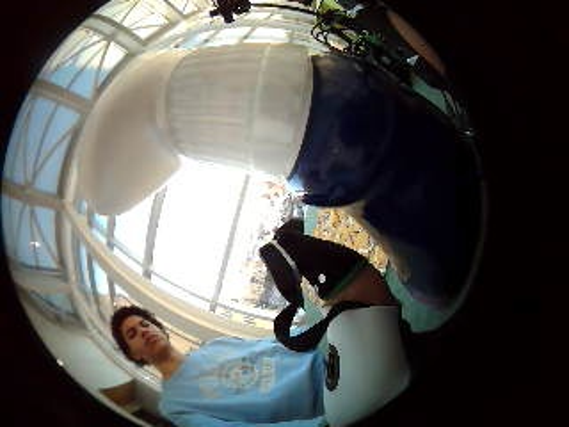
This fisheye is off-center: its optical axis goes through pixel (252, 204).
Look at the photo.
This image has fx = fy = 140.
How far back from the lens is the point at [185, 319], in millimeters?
1071 mm
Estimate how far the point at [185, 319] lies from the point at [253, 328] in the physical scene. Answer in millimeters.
725 mm
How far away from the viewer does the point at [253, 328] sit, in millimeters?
1160 mm
